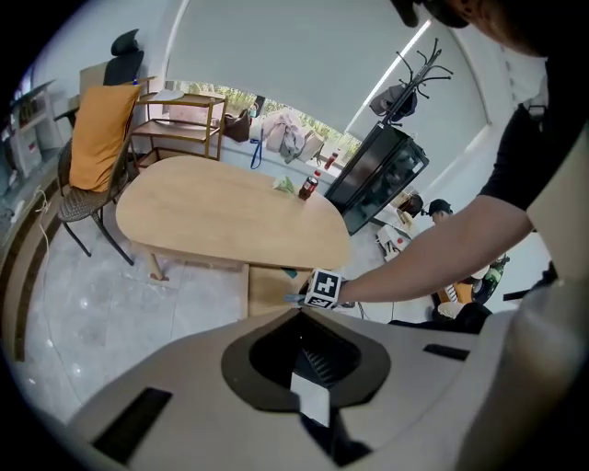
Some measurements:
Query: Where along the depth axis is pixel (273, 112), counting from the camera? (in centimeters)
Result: 100.5
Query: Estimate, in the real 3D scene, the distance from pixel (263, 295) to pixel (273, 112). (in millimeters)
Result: 1452
